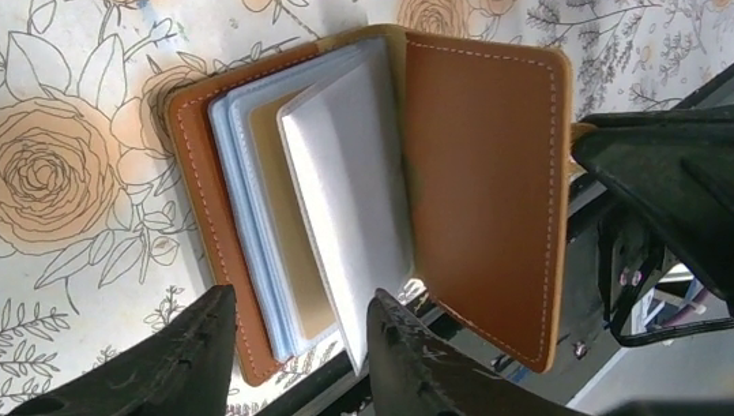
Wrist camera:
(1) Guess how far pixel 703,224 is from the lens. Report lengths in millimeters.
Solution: 216 millimeters
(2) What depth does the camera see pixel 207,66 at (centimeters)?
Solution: 16.7 centimeters
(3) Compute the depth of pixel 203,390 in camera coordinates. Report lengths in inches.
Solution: 3.8 inches
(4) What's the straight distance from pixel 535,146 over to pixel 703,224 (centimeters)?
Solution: 9.4 centimeters
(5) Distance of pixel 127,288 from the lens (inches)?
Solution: 6.5 inches
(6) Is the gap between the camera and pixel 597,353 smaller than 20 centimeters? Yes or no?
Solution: No
